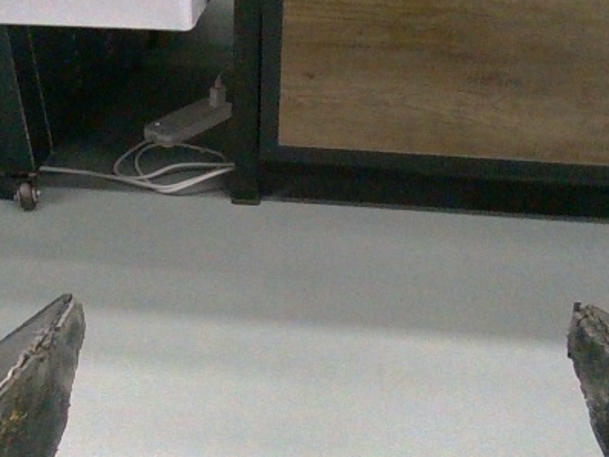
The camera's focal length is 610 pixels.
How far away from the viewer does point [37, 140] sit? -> 104.6 centimeters.
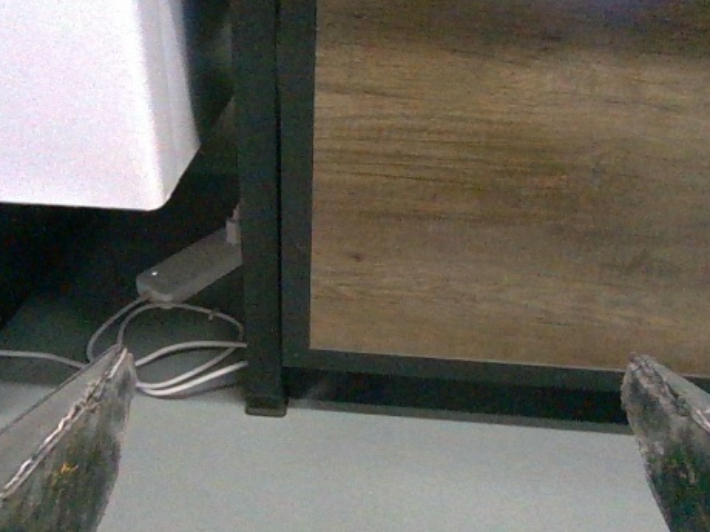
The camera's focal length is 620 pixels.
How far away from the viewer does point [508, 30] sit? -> 48.9 centimeters.
